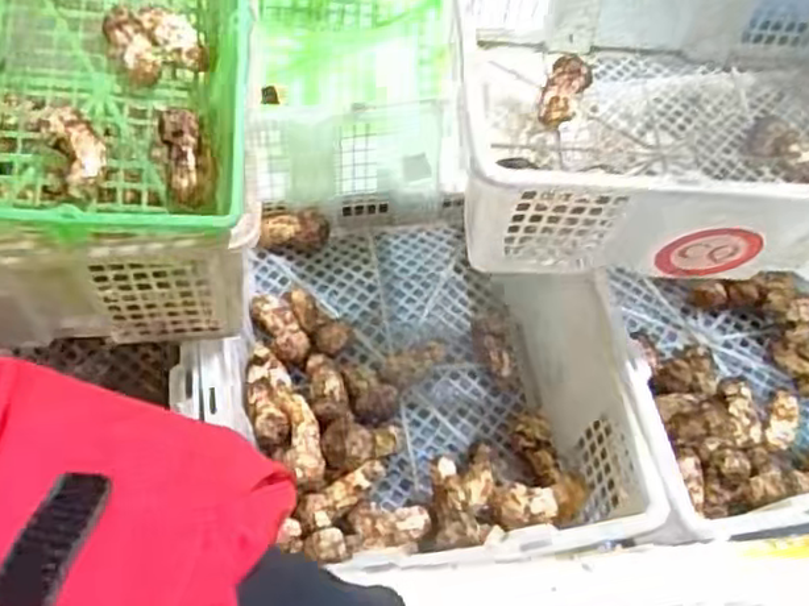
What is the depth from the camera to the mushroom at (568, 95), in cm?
85.2
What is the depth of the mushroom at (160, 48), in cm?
69.7
